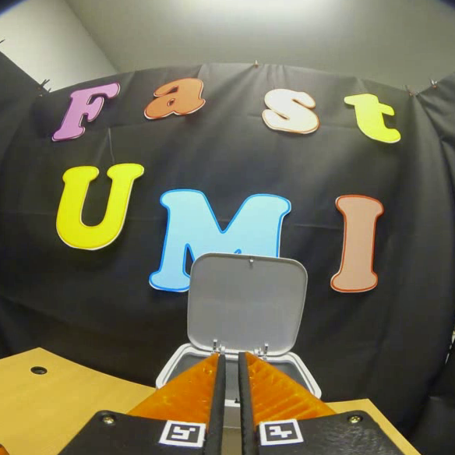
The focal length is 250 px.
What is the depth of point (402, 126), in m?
0.626
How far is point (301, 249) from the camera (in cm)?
62.0
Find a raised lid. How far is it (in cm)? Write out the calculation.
Location: (248, 303)
Opposite edges: (188, 298), (303, 310)
Apparent span = √((303 − 188)² + (310 − 298)²) = 116 px
Actual span ≈ 19.5 cm
Depth = focal length × actual span / apparent span = 250 × 19.5 / 116 = 42.0 cm
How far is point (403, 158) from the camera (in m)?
0.620
